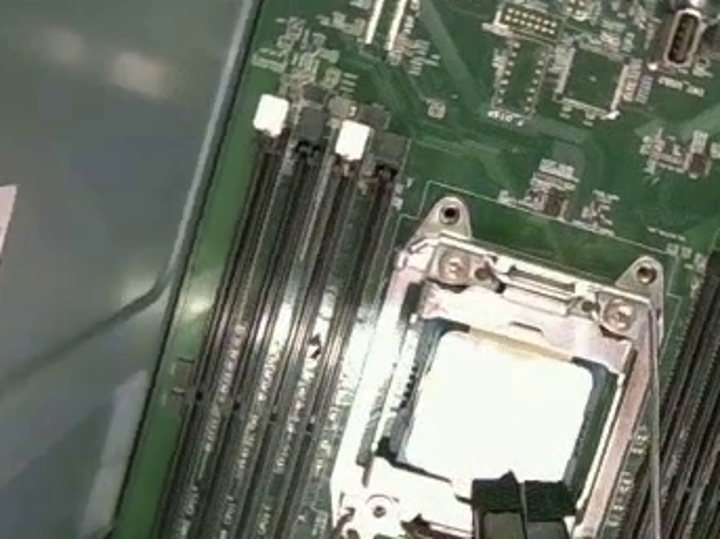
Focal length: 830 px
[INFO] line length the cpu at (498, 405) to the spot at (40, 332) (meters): 0.119
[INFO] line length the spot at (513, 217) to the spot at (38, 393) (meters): 0.122
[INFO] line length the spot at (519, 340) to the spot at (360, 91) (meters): 0.079
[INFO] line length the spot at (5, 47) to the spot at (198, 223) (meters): 0.124
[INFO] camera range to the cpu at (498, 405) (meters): 0.225
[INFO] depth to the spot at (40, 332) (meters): 0.157
